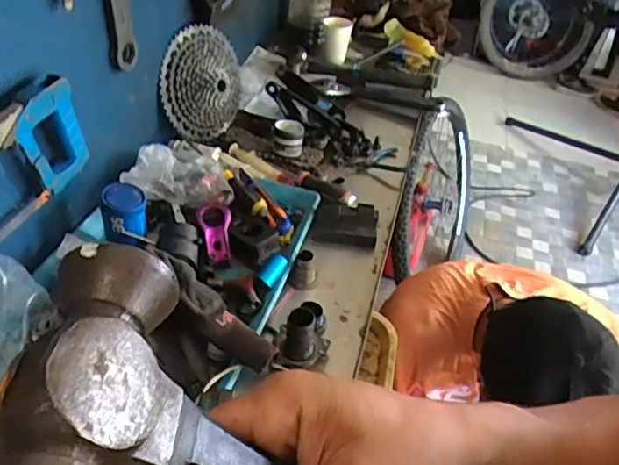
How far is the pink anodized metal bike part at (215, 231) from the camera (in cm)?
78.8
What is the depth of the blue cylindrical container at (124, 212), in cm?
73.8
